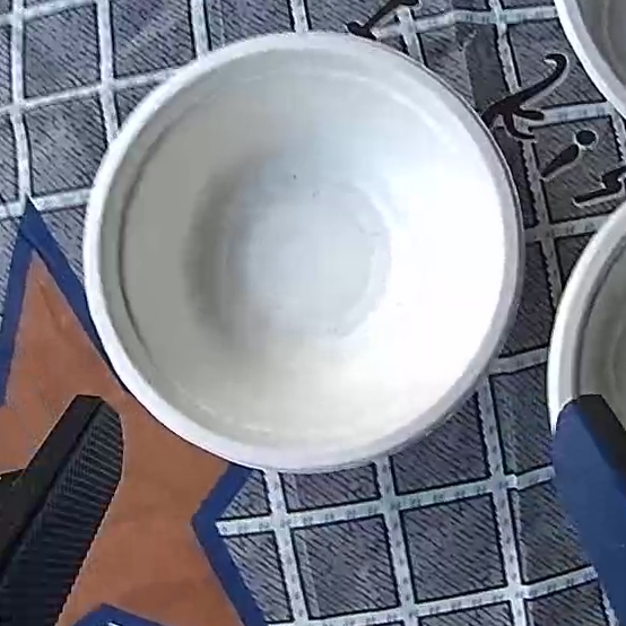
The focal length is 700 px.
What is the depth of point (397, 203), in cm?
22.6
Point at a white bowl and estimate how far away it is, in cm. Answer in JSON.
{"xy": [300, 232], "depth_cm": 23.2}
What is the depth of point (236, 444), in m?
0.182
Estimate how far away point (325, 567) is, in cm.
21.2
